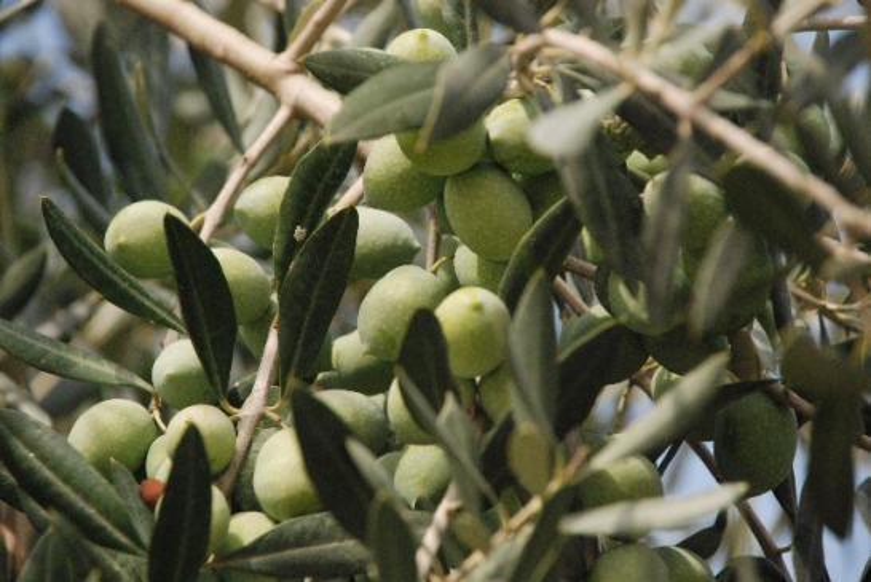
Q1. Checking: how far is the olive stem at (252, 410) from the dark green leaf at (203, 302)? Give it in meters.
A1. Roughly 0.028 m

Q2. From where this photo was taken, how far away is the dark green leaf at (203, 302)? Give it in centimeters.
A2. Roughly 45.2 cm

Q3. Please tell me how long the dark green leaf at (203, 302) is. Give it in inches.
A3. Roughly 1.7 in

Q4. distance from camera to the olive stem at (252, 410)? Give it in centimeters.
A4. Roughly 45.8 cm

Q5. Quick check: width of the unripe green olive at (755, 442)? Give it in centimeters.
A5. Roughly 1.9 cm

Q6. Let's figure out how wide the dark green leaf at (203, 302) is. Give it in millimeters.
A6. Roughly 12 mm

